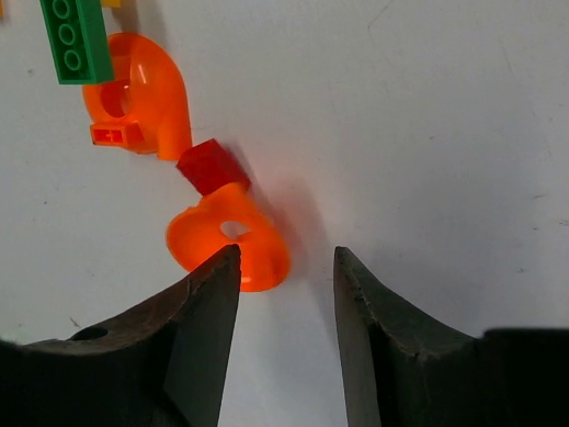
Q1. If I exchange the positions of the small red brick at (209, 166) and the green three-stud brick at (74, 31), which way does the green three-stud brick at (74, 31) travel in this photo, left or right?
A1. right

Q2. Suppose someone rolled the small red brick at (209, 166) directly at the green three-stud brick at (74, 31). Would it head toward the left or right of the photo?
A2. left

